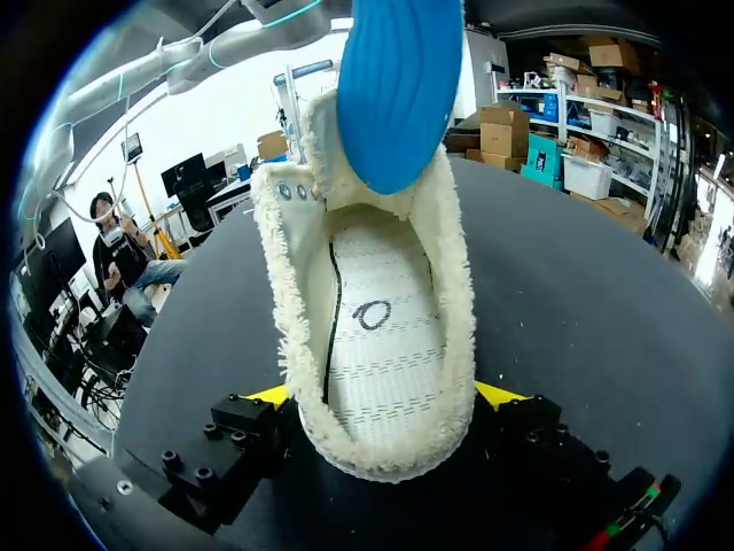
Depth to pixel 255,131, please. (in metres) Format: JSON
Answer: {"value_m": 2.20}
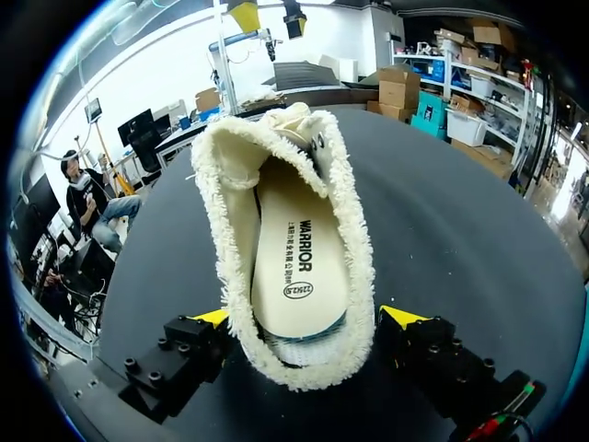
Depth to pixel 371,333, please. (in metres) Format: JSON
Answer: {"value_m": 0.07}
